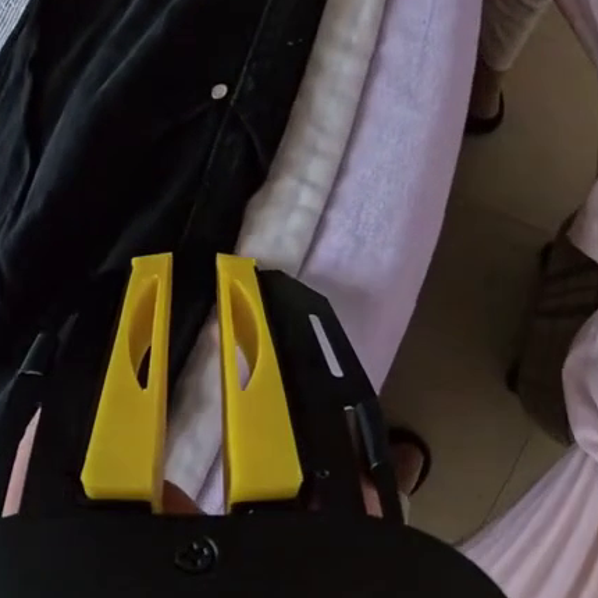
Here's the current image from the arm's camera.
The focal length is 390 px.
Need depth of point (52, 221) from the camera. 19.1cm
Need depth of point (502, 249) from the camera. 75.0cm
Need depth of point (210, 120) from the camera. 19.3cm
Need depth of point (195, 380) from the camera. 19.3cm
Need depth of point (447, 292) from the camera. 77.1cm
